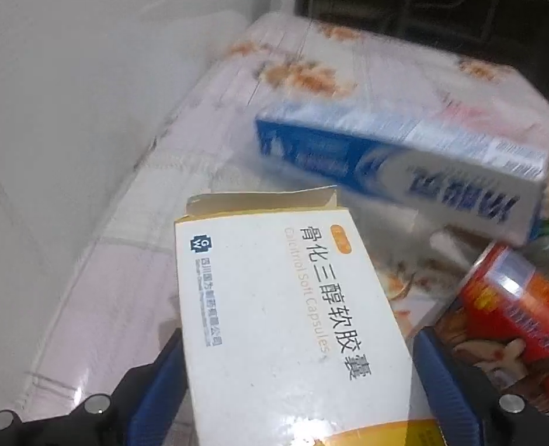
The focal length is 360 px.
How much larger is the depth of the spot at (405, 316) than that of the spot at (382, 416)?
116 mm
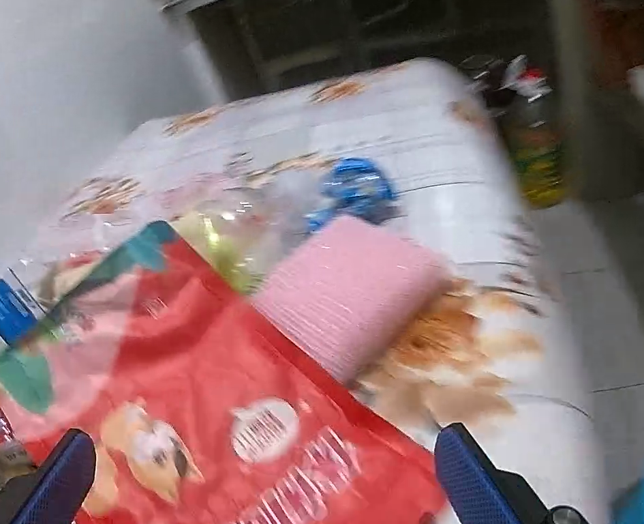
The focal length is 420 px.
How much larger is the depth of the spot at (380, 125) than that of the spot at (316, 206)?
159 mm
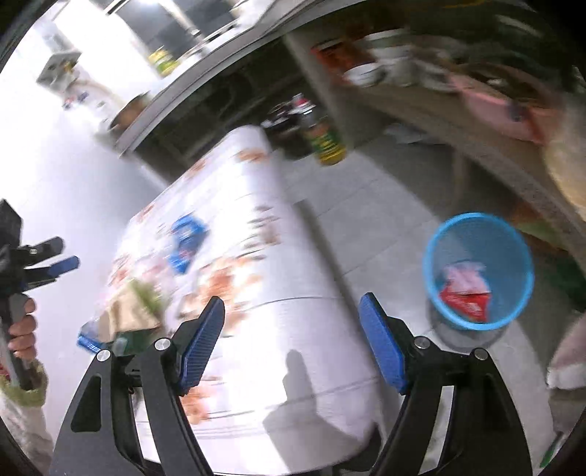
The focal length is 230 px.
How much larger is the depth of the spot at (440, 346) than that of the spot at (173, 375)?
381 mm
